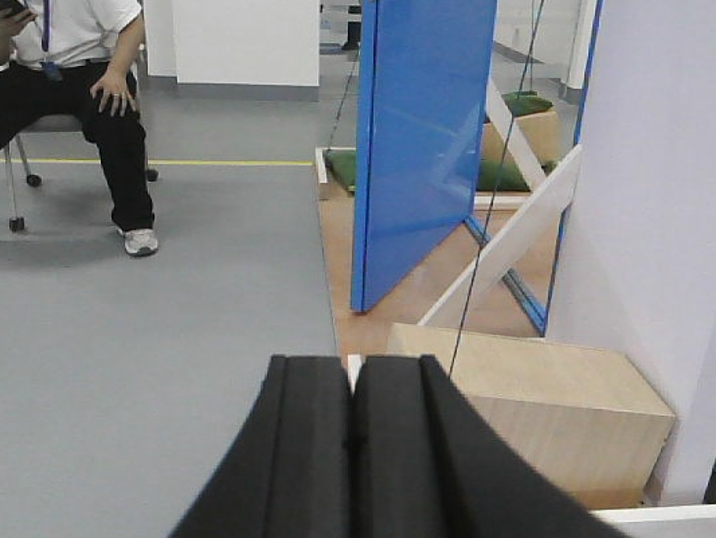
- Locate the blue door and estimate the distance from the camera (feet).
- (425, 116), 6.6 ft
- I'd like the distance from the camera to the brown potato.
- no brown potato in this image
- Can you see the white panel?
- yes
